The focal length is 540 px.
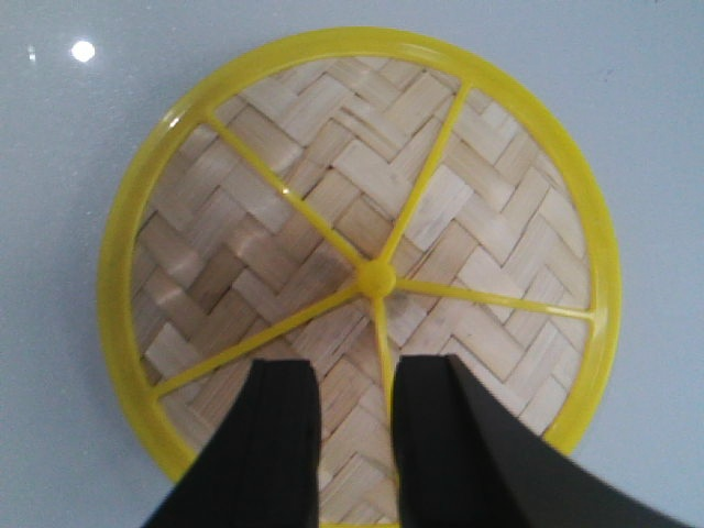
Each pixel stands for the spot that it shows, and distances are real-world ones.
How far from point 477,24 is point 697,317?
6.85 inches

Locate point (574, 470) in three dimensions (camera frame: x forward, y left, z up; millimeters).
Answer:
(76, -32, -31)

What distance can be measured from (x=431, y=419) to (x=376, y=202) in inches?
5.04

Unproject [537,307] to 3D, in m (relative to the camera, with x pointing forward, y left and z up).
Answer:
(0.222, -0.077, -0.023)

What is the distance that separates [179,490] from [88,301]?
0.602ft

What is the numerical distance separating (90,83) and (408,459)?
0.758ft

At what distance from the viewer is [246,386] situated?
0.102 metres

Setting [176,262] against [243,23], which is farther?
[243,23]

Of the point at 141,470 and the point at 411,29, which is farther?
the point at 411,29

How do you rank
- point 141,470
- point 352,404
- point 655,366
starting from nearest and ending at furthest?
1. point 352,404
2. point 141,470
3. point 655,366

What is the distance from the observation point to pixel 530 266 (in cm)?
22.3

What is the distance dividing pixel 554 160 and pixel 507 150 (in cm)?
2.3

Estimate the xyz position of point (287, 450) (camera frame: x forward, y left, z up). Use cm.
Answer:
(8.5, 0.9, -3.1)

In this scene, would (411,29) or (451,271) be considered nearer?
(451,271)

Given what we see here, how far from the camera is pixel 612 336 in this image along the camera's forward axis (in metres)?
0.236

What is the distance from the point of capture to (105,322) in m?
0.219

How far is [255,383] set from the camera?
4.06 inches

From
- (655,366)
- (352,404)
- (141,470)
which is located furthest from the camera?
(655,366)

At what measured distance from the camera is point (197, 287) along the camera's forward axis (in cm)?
21.4

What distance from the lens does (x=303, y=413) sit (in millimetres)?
94

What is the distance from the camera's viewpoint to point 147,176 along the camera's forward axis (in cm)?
22.4

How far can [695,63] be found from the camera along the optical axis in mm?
272

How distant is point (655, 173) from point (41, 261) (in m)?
0.285
